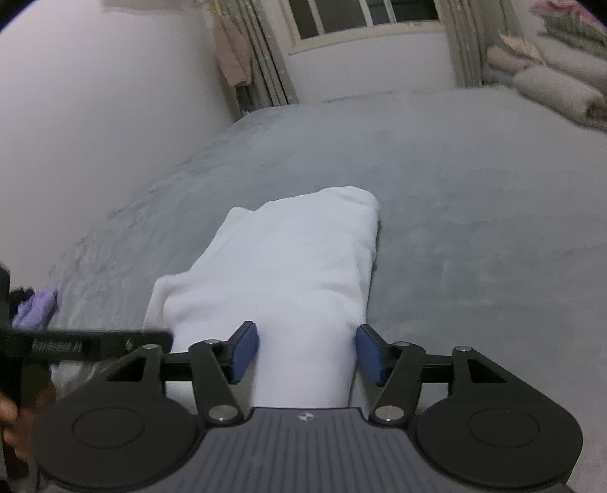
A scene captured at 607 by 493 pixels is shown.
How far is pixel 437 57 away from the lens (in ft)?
5.619

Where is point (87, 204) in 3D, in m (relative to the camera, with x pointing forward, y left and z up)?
(1.091, 1.117, 0.298)

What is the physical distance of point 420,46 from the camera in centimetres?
169.3

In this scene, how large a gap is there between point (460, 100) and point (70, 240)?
70.11 inches

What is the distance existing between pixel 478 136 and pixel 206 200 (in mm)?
557

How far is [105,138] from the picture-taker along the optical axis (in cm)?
115.6

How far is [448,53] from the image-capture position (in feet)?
5.423

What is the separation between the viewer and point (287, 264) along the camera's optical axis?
0.637 ft

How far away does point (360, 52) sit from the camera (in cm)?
187.8

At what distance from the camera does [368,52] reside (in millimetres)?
1858

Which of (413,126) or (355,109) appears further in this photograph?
(355,109)

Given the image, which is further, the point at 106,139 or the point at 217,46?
the point at 217,46

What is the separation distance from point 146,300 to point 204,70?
8.116 feet

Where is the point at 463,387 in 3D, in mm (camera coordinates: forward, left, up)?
(61, -43, -34)

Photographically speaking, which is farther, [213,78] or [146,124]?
[213,78]

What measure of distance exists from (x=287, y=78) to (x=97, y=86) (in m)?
1.606

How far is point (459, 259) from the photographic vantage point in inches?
8.49
